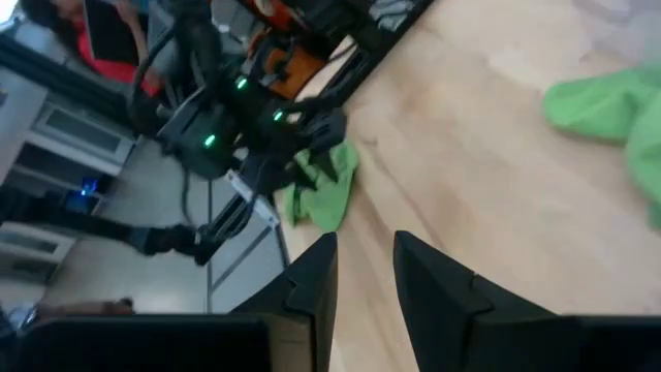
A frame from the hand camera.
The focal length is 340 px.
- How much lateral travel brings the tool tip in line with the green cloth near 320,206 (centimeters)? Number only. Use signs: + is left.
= 2.9
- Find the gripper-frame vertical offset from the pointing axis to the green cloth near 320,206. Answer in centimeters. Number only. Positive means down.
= 15.5
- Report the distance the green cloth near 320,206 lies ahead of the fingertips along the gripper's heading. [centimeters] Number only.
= 38.8
